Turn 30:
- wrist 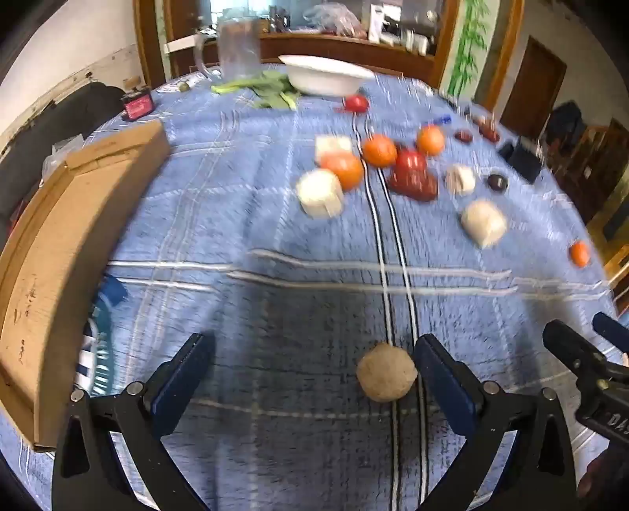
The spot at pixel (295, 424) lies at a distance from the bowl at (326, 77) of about 374 mm.
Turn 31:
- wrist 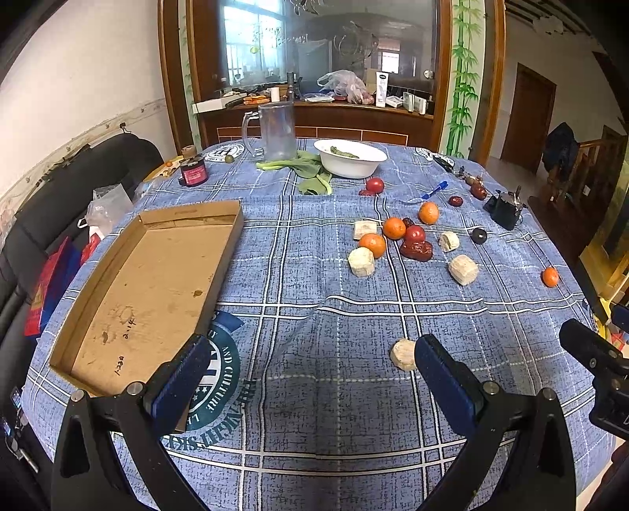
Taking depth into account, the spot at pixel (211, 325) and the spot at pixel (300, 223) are 197 mm apart.
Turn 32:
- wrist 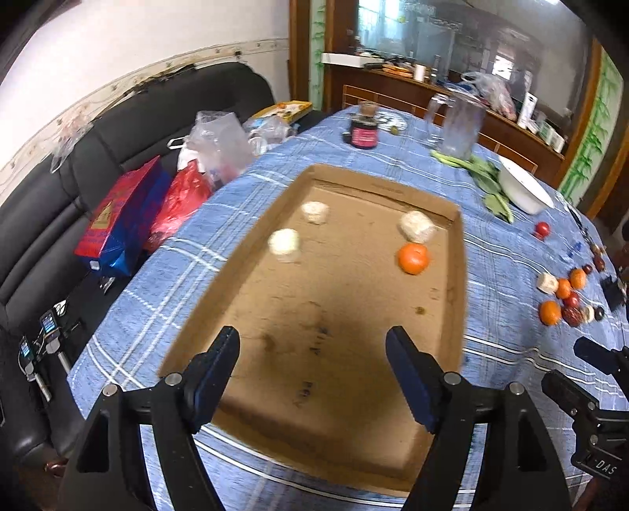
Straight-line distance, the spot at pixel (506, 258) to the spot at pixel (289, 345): 304 mm.
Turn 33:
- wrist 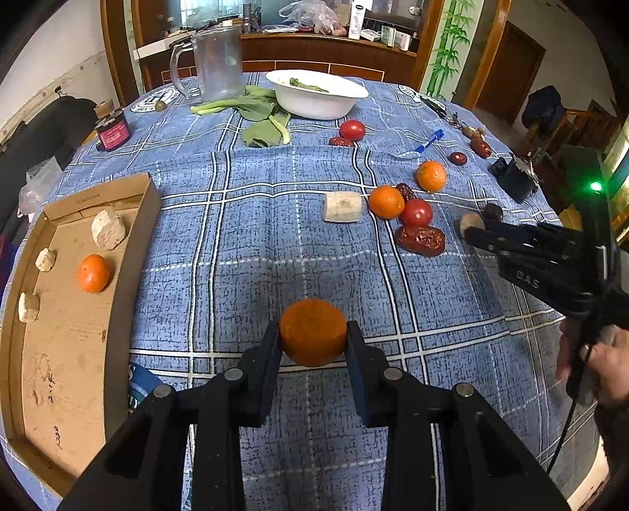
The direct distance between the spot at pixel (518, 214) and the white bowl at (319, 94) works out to 322 mm.
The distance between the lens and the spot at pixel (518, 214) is 250 mm.
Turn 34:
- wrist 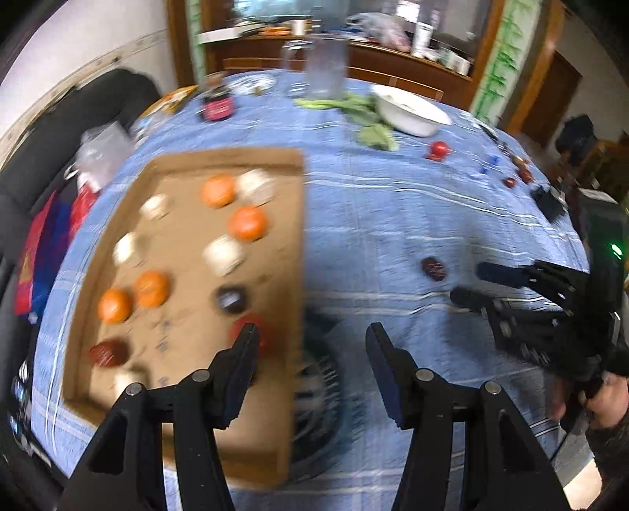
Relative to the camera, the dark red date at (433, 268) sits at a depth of 212 mm.
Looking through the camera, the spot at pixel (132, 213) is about 220 mm away.
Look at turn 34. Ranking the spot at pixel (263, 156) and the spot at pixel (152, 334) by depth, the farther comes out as the spot at pixel (263, 156).
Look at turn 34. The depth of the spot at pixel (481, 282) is 222 mm.
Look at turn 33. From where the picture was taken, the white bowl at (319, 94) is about 249 mm away.
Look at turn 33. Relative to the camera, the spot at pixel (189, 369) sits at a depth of 136 mm.
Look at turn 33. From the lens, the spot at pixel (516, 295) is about 186 mm away.
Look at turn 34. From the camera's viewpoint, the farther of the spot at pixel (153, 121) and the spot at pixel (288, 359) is the spot at pixel (153, 121).
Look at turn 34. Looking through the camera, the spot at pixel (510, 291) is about 218 mm away.
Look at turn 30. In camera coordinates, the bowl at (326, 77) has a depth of 261 mm.
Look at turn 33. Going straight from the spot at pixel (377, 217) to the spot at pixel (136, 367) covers 239 mm.
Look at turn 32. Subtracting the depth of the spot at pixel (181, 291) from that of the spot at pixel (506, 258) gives 42 mm.
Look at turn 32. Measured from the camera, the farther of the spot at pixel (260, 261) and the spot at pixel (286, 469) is the spot at pixel (260, 261).
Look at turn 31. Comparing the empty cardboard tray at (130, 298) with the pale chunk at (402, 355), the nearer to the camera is the pale chunk.
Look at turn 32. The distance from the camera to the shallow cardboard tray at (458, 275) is 212 mm.
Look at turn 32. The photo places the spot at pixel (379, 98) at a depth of 891 mm.
